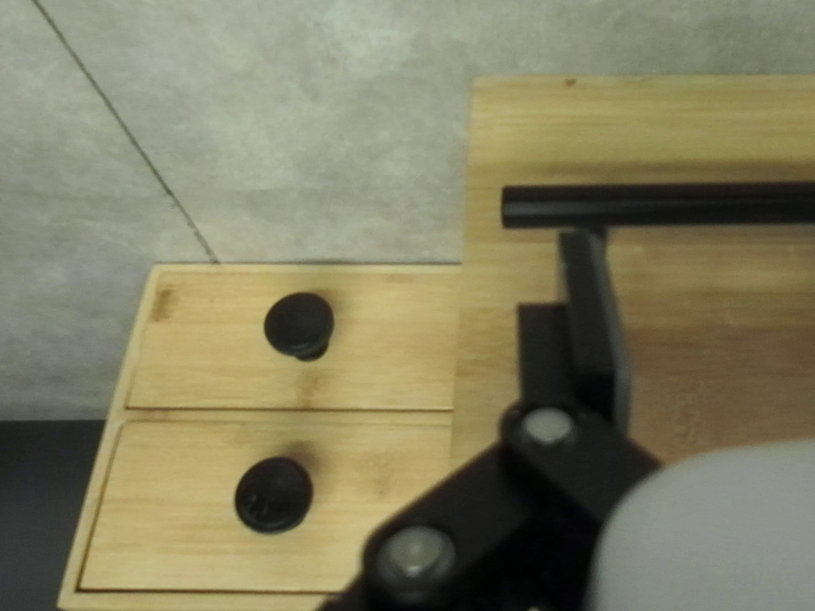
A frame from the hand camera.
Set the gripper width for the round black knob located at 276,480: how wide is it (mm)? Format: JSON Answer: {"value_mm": 30}
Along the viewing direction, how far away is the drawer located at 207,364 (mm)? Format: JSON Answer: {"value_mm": 400}
